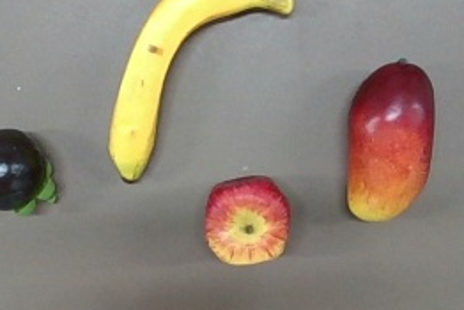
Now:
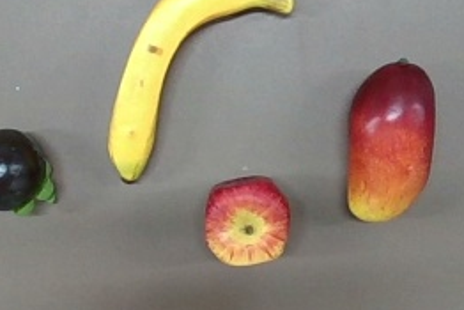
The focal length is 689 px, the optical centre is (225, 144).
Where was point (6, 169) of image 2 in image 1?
[7, 168]
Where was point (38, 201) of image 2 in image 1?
[39, 200]
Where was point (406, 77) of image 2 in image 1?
[406, 77]
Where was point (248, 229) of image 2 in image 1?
[249, 228]
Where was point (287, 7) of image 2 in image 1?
[287, 8]
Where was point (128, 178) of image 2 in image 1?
[129, 177]
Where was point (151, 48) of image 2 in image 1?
[152, 48]
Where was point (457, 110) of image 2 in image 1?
[457, 110]
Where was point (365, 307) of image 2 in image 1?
[365, 306]
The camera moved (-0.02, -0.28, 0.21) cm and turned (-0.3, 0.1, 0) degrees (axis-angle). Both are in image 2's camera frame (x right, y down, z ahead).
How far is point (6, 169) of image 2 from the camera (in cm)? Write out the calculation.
In image 1: (7, 168)
Lens distortion: small
Corrected for the turn = (7, 168) rotated by (0.3, -0.1, 0) degrees = (6, 164)
Parallax in y = 164 - 169 = -5 px, too small to triangulate
Depth by eye ≈ 50.4 cm
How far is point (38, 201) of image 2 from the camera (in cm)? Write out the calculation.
In image 1: (39, 200)
Lens distortion: small
Corrected for the turn = (39, 200) rotated by (0.3, -0.1, 0) degrees = (38, 196)
Parallax in y = 196 - 201 = -5 px, too small to triangulate
Depth by eye ≈ 56.1 cm
